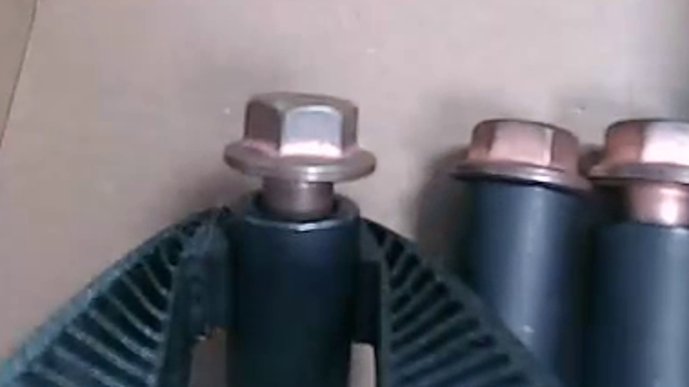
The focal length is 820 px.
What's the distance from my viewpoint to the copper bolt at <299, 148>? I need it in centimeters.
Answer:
11.5
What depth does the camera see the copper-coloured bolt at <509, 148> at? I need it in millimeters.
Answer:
120
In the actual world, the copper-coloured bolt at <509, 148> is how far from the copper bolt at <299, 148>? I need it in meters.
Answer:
0.031
